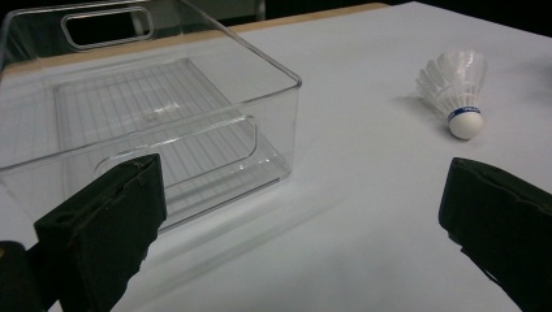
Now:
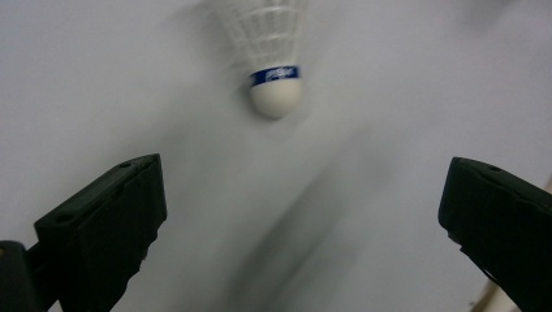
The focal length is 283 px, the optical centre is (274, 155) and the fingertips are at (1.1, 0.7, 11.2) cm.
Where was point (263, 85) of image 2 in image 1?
[460, 115]
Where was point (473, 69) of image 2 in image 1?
out of view
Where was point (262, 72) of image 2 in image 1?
[455, 111]
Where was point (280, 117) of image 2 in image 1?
[469, 139]
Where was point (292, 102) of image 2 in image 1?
[477, 127]
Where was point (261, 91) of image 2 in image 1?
[458, 118]
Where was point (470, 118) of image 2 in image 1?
out of view
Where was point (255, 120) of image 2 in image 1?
[451, 141]
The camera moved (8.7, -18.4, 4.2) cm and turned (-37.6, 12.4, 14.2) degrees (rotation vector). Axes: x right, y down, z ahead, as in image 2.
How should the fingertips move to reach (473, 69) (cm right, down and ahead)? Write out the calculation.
Same point in image 1: out of view, so can't triangulate
Estimated depth: about 17.6 cm
Right of the camera = (x - centre x) * depth / focal length = (473 - 274) * 17.6 / 283 = 12.4 cm
Down from the camera = (y - centre y) * depth / focal length = (69 - 155) * 17.6 / 283 = -5.3 cm
From the fingertips = (right, down, depth) - fingertips = (12.4, -5.3, 17.6) - (1.1, 0.7, 11.2) = (11.3, -6.0, 6.4) cm
Between the fingers? no
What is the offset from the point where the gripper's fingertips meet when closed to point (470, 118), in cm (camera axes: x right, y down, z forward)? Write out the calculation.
Same point in image 1: out of view, so can't triangulate
Estimated depth: about 16.9 cm
Right of the camera = (x - centre x) * depth / focal length = (470 - 274) * 16.9 / 283 = 11.7 cm
Down from the camera = (y - centre y) * depth / focal length = (118 - 155) * 16.9 / 283 = -2.2 cm
From the fingertips = (right, down, depth) - fingertips = (11.7, -2.2, 16.9) - (1.1, 0.7, 11.2) = (10.6, -2.9, 5.7) cm
Between the fingers? no
